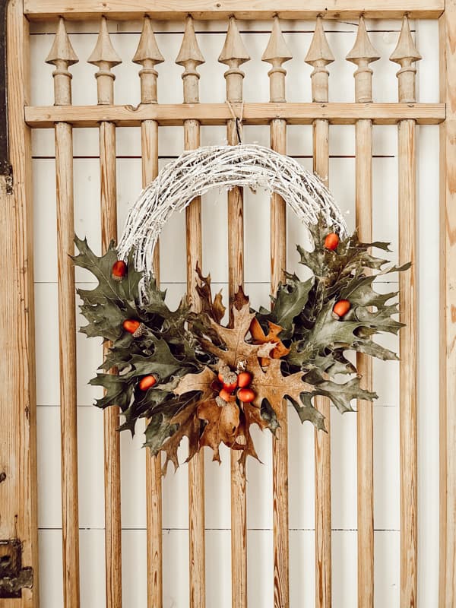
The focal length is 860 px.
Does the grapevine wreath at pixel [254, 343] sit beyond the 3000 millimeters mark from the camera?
no
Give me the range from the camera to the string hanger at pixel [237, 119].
I'd say 1187 millimeters.
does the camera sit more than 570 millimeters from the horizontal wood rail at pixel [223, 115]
yes
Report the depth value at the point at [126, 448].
About 1240 millimeters from the camera.
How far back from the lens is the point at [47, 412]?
It's about 1245 millimeters away.
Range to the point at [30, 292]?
1210 millimeters from the camera.
